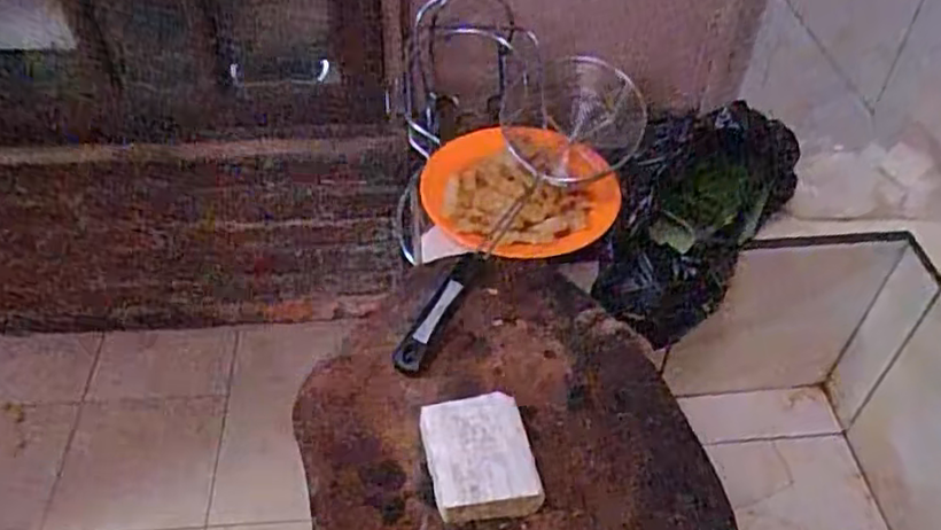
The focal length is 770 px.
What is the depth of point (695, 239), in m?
0.742
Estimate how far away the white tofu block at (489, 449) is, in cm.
59.5
